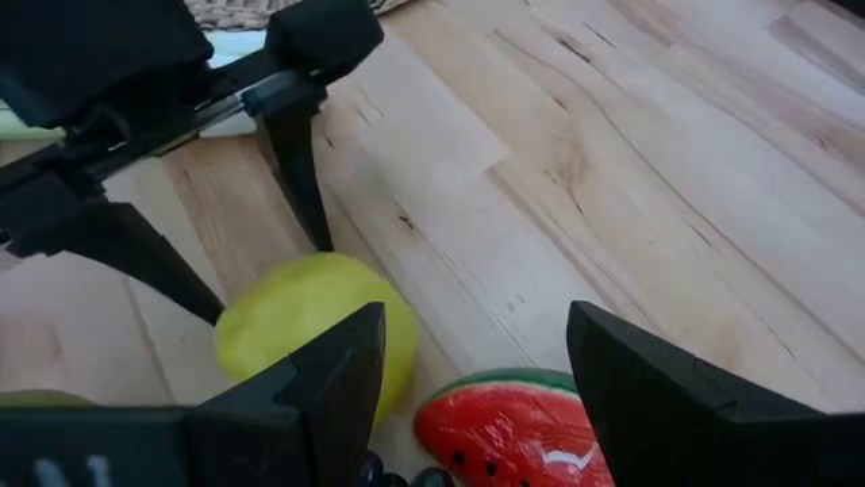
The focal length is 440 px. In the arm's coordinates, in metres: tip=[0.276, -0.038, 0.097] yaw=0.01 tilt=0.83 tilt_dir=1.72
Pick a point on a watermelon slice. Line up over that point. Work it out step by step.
Watermelon slice: at (503, 428)
Going straight down, the gripper lands at: (493, 373)
Offset right in the picture: about 0.003 m
Offset up in the picture: about -0.020 m
Picture right, in the arm's axes = (cos(yaw), sin(yaw)) = (cos(0.01), sin(0.01)) = (1.000, 0.010)
Picture up, in the arm's axes = (-sin(yaw), cos(yaw)) = (-0.010, 1.000)
Move = offset right * picture right + offset up * picture up = 0.003 * (1.000, 0.010) + (-0.020) * (-0.010, 1.000) = (0.003, -0.020) m
Target = tip + move = (0.276, -0.038) + (0.003, -0.020) = (0.279, -0.058) m
Length of the move = sqrt(0.003^2 + (-0.020)^2) = 0.02022 m
Lined up to begin with (within 0.02 m)? 0.02022 >= 0.02, so no
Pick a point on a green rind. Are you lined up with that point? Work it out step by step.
Green rind: at (538, 378)
Going straight down, the gripper lands at: (493, 373)
Offset right in the picture: about 0.017 m
Offset up in the picture: about -0.003 m
Picture right, in the arm's axes = (cos(yaw), sin(yaw)) = (cos(0.01), sin(0.01)) = (1.000, 0.010)
Picture up, in the arm's axes = (-sin(yaw), cos(yaw)) = (-0.010, 1.000)
Move = offset right * picture right + offset up * picture up = 0.017 * (1.000, 0.010) + (-0.003) * (-0.010, 1.000) = (0.017, -0.003) m
Target = tip + move = (0.276, -0.038) + (0.017, -0.003) = (0.293, -0.041) m
Length of the move = sqrt(0.017^2 + (-0.003)^2) = 0.017 m
Lined up (within 0.02 m)? 0.017 < 0.02, so yes
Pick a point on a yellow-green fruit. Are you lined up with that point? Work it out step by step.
Yellow-green fruit: at (319, 286)
Going straight down, the gripper lands at: (493, 373)
Offset right in the picture: about -0.063 m
Offset up in the picture: about 0.028 m
Picture right, in the arm's axes = (cos(yaw), sin(yaw)) = (cos(0.01), sin(0.01)) = (1.000, 0.010)
Picture up, in the arm's axes = (-sin(yaw), cos(yaw)) = (-0.010, 1.000)
Move = offset right * picture right + offset up * picture up = -0.063 * (1.000, 0.010) + 0.028 * (-0.010, 1.000) = (-0.063, 0.027) m
Target = tip + move = (0.276, -0.038) + (-0.063, 0.027) = (0.213, -0.011) m
Length of the move = sqrt((-0.063)^2 + 0.027^2) = 0.069 m
Lined up (within 0.02 m)? 0.069 >= 0.02, so no
